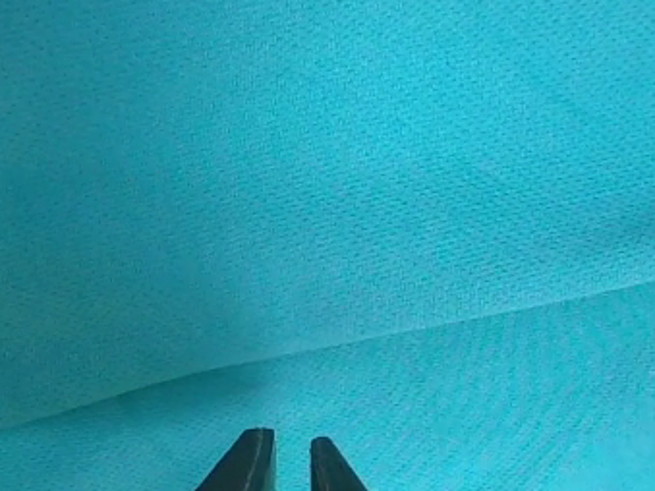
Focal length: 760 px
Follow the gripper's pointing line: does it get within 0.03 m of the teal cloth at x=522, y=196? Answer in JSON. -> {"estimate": false}
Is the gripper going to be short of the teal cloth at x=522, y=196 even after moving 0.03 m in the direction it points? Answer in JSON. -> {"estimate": true}
